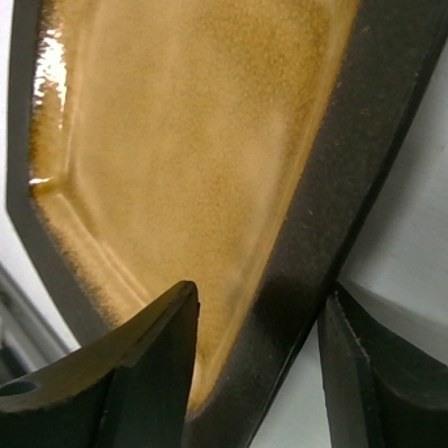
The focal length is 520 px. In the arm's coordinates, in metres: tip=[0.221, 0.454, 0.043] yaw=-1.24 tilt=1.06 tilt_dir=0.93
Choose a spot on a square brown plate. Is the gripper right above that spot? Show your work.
Square brown plate: at (195, 105)
Spot straight below the gripper: (257, 292)
Gap right in the image ≈ -0.031 m
Gap up in the image ≈ 0.057 m
Image right, in the arm's axes = (cos(yaw), sin(yaw)) = (cos(-1.24), sin(-1.24)) = (0.325, -0.946)
Image up, in the arm's axes = (-sin(yaw), cos(yaw)) = (0.946, 0.325)
Move = gap right × image right + gap up × image up = -0.031 × (0.325, -0.946) + 0.057 × (0.946, 0.325) = (0.044, 0.048) m
Goal = tip + move = (0.221, 0.454) + (0.044, 0.048) = (0.265, 0.502) m
Length of the move = √(0.044² + 0.048²) = 0.065 m
Lined up (within 0.02 m)? 0.065 ≥ 0.02, so no
